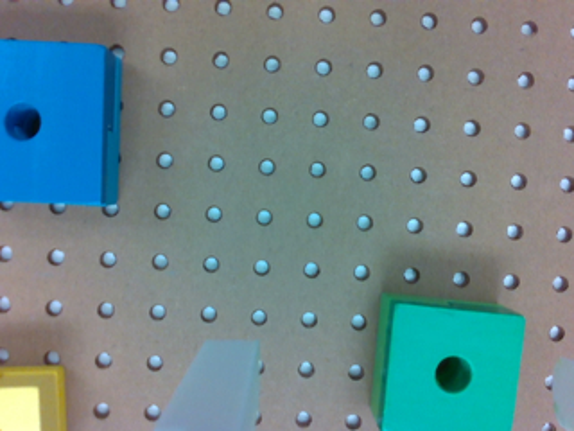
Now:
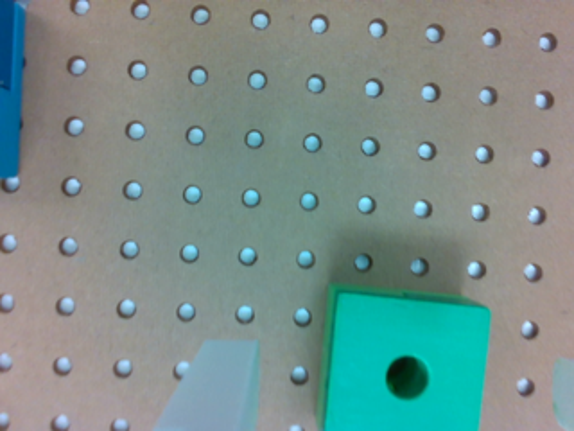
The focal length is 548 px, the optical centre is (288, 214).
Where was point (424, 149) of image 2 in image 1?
[465, 177]
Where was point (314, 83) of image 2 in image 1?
[369, 121]
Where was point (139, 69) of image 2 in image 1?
[218, 110]
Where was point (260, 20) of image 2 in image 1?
[323, 68]
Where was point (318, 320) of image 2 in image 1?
[372, 325]
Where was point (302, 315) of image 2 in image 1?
[358, 320]
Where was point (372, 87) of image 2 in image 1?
[420, 123]
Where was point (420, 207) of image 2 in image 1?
[462, 227]
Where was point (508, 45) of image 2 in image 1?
[540, 87]
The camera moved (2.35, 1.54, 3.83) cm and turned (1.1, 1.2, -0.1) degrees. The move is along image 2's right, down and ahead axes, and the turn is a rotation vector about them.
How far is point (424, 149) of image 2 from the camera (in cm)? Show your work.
Match in image 1: (465, 177)
Lens distortion: small
Without the rotation = (465, 177) rotated by (-1.1, -1.2, 0.1) degrees = (452, 188)
Parallax in y = 188 - 149 = 39 px
Pixels from centre = 188 - 214 = -26 px
Depth = (focal length * move down - pixels from centre * move ahead) / parallax = (548 * 1.54 - (-26) * 3.83) / 39 = (843.92 - (-99.58)) / 39 = 943.5 / 39 = 24.2 cm
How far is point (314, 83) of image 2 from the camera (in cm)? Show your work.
Match in image 1: (369, 121)
Lens distortion: small
Without the rotation = (369, 121) rotated by (-1.1, -1.2, 0.1) degrees = (357, 132)
Parallax in y = 132 - 83 = 49 px
Pixels from centre = 132 - 214 = -82 px
Depth = (focal length * move down - pixels from centre * move ahead) / parallax = (548 * 1.54 - (-82) * 3.83) / 49 = (843.92 - (-314.06)) / 49 = 1157.98 / 49 = 23.6 cm
